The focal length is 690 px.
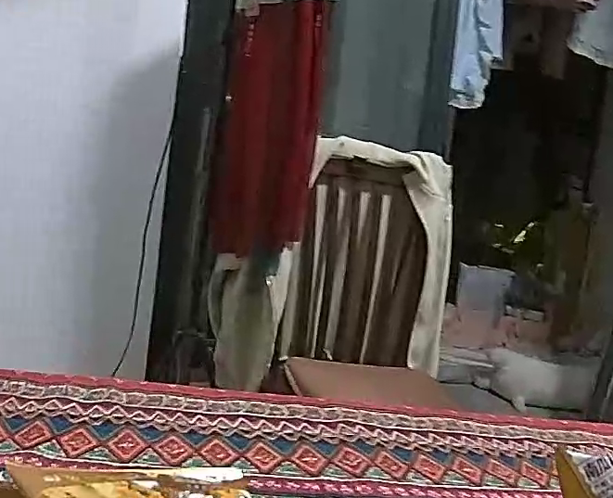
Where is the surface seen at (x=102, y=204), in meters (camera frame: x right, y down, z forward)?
(-0.539, -0.128, 1.803)

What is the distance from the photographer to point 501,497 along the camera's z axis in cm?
52.3

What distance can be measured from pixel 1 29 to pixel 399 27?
3.704ft

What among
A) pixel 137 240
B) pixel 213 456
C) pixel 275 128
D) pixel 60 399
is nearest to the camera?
pixel 213 456

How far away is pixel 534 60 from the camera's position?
333.0cm

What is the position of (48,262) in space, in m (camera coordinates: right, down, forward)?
(-0.687, 0.026, 1.776)

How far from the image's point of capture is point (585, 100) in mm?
3772

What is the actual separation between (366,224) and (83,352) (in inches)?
33.92

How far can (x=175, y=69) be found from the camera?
1.795 metres

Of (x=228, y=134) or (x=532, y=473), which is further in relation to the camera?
(x=228, y=134)

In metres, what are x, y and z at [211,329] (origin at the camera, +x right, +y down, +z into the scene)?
(-0.234, 0.199, 1.699)

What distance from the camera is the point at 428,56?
2.053 m

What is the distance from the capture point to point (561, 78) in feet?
10.827

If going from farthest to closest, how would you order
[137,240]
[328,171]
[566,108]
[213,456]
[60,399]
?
1. [566,108]
2. [137,240]
3. [328,171]
4. [60,399]
5. [213,456]

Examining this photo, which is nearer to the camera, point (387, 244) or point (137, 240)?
point (387, 244)

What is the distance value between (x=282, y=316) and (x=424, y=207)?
1.420 feet

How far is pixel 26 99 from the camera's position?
1.682 meters

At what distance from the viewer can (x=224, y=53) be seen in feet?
5.181

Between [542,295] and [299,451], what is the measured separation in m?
3.604

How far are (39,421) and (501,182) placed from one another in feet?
11.586

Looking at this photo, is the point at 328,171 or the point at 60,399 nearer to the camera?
the point at 60,399

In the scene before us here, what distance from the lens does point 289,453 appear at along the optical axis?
530 mm

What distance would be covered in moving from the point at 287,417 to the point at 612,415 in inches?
89.28
